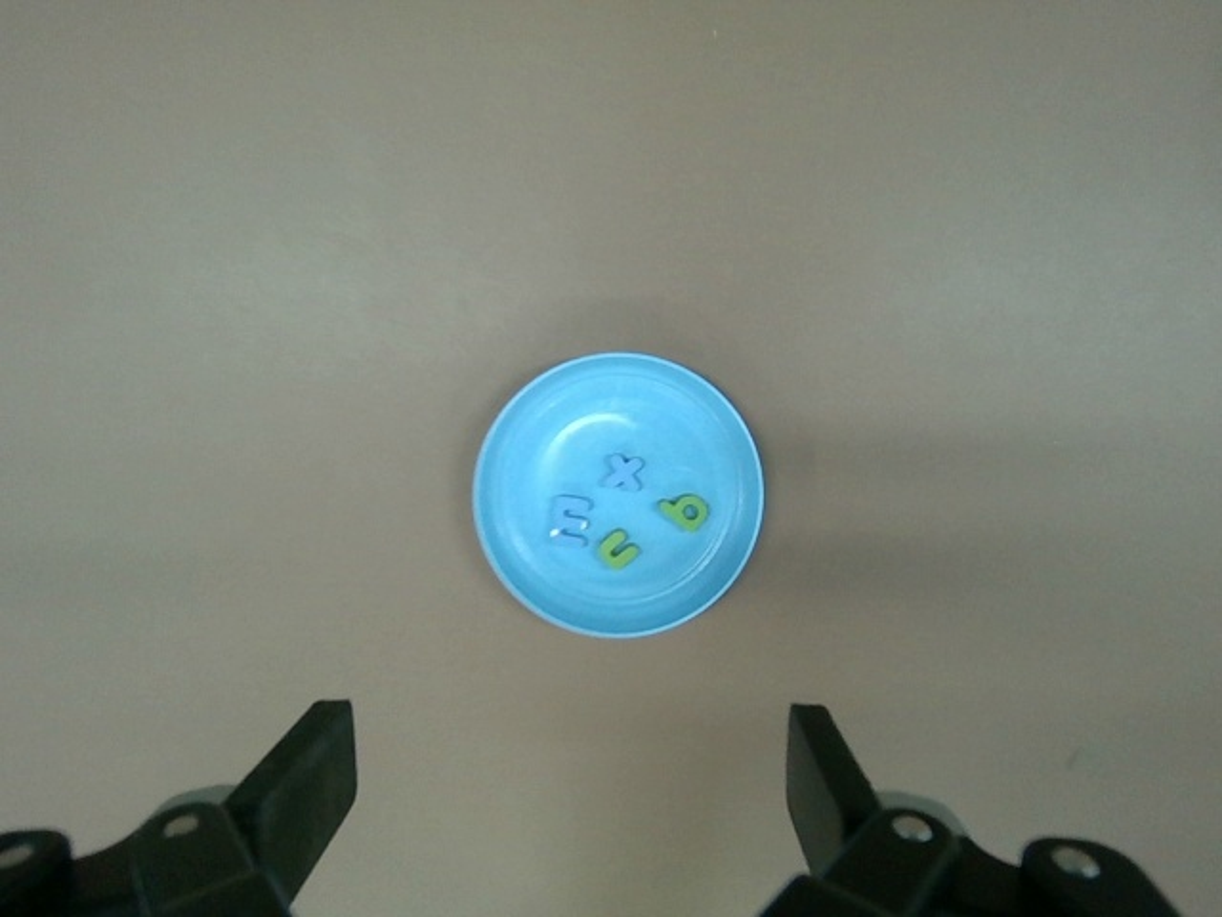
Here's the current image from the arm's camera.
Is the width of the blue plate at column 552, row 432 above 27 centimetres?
No
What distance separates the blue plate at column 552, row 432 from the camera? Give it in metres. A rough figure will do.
0.53 metres
